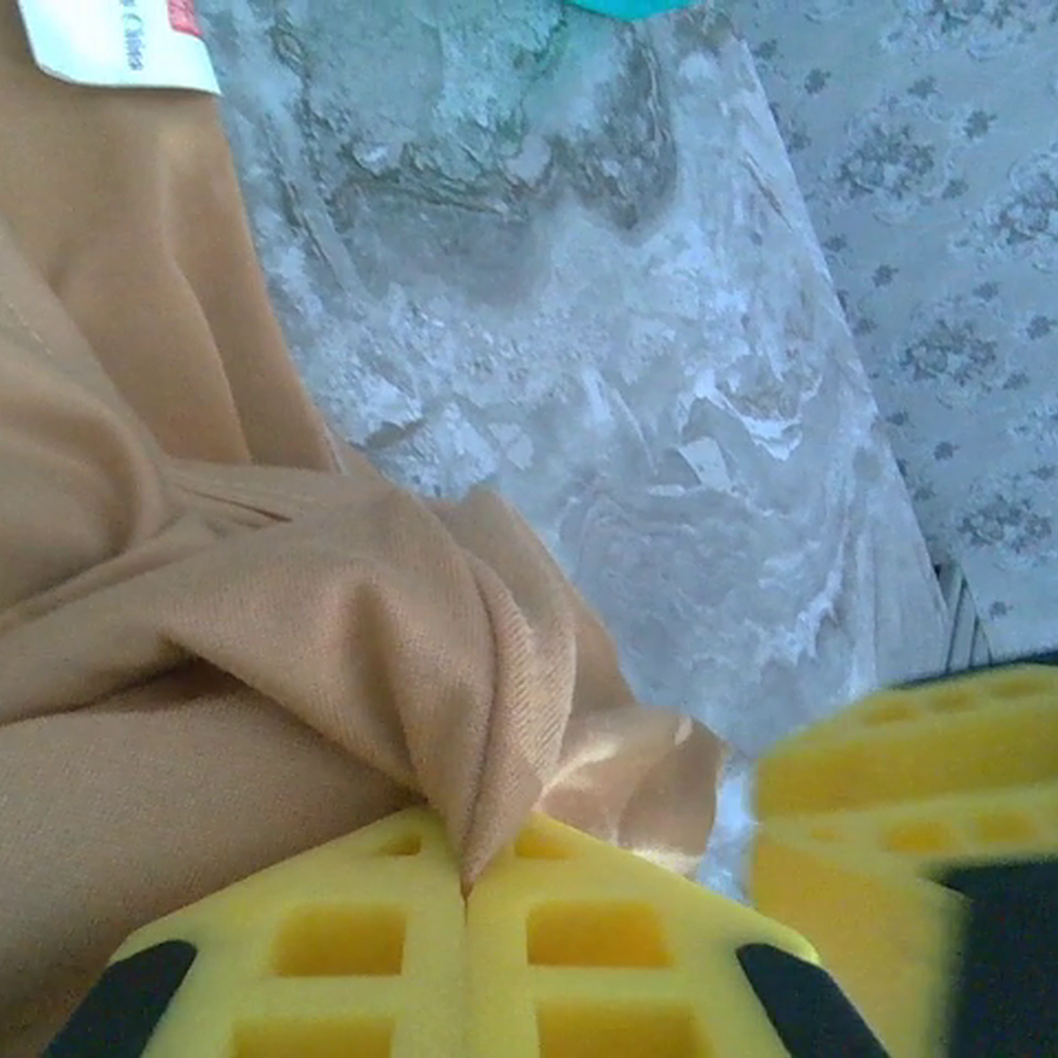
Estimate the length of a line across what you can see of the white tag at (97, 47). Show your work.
Actual span ≈ 2.9 cm
Endpoints: (31, 47), (206, 47)
Span in pixels = 206 - 31 = 175 px
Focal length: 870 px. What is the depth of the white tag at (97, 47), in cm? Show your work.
Depth = focal length · actual span / span in pixels = 870 · 2.9 / 175 = 14.4 cm
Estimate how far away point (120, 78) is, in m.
0.138
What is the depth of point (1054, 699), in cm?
15.1
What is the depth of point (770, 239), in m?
0.397
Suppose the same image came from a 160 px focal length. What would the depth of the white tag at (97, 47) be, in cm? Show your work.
Depth = focal length · actual span / span in pixels = 160 · 2.9 / 175 = 2.7 cm
